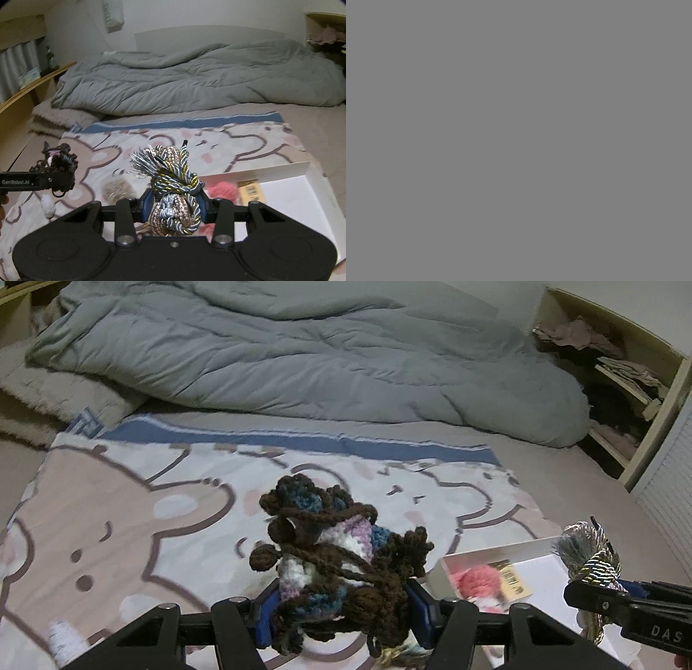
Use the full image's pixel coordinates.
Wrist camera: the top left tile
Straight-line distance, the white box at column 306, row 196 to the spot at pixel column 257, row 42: 98.0 centimeters.
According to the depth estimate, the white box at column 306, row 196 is 29.0 centimeters from the camera.
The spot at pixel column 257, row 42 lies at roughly 84.3 centimeters from the camera.
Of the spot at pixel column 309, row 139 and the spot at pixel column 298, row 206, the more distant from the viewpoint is the spot at pixel column 309, row 139.
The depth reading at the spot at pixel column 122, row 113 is 78.8 centimeters.
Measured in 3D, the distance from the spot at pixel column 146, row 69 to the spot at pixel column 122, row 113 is 32.4 centimeters.
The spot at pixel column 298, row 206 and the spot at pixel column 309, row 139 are 33.0 centimeters apart.
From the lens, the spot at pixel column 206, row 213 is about 9.2 centimeters away.
